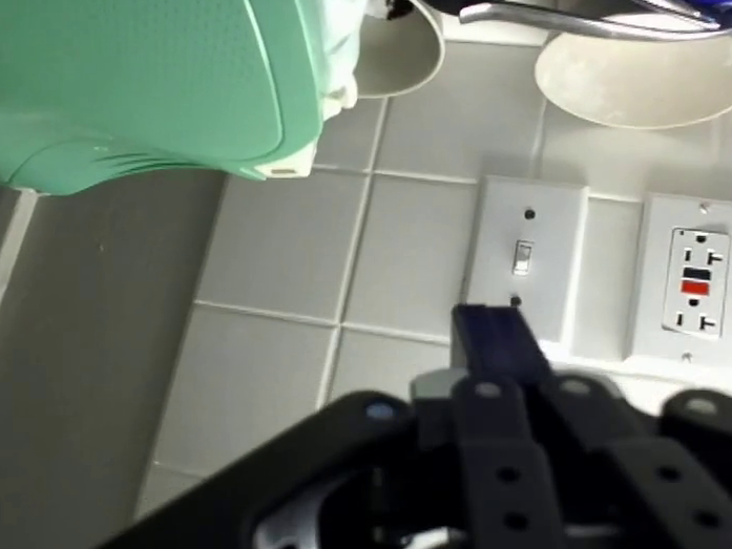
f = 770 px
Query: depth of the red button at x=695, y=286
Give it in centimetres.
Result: 46.6 centimetres
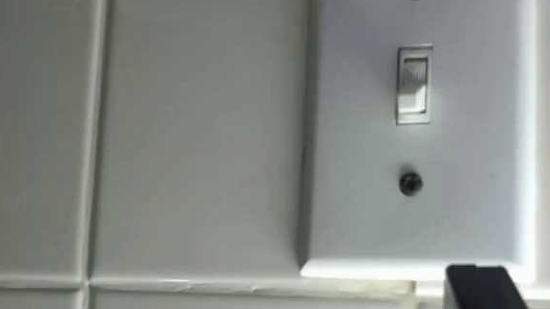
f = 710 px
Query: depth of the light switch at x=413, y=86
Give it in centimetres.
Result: 20.8 centimetres
